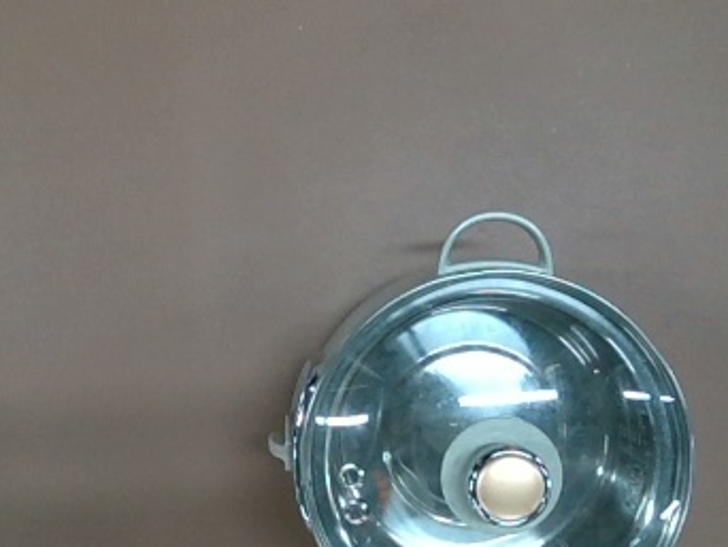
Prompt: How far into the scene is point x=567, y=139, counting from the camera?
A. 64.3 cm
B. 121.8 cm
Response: A

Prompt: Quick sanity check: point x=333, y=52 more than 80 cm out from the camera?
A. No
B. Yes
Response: A

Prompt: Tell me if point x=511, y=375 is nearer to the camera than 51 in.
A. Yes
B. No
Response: A

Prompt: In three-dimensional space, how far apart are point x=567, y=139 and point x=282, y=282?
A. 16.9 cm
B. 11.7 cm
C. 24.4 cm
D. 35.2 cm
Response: C

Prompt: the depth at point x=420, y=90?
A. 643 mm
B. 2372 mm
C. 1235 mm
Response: A

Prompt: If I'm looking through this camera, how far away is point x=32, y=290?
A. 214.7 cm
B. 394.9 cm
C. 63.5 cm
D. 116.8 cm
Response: C

